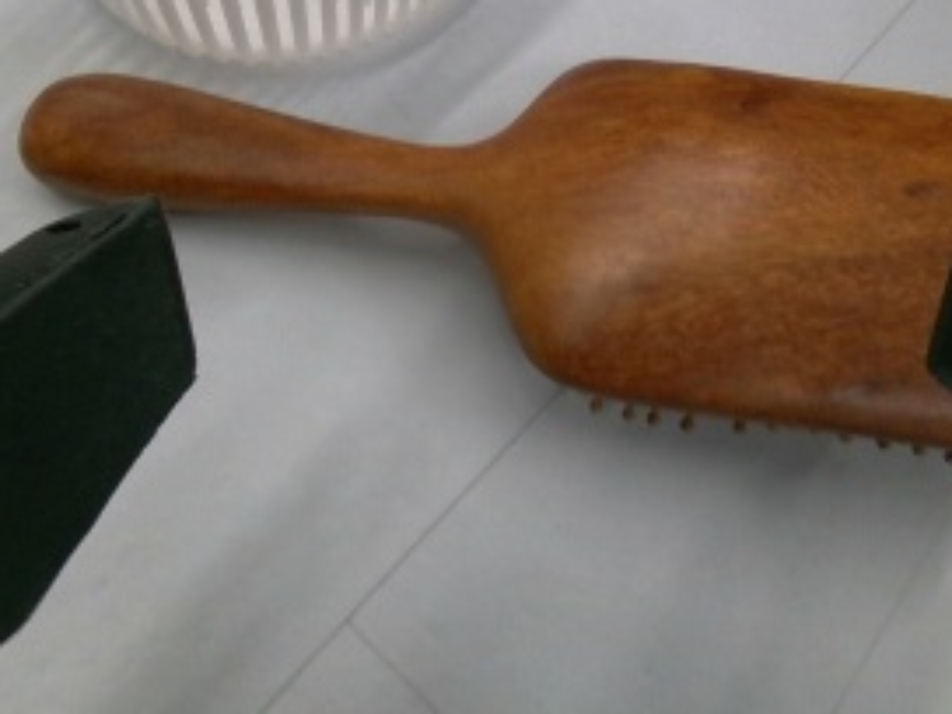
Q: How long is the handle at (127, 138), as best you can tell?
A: about 9.5 centimeters
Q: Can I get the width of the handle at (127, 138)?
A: about 2.2 centimeters
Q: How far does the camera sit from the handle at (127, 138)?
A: about 16.2 centimeters
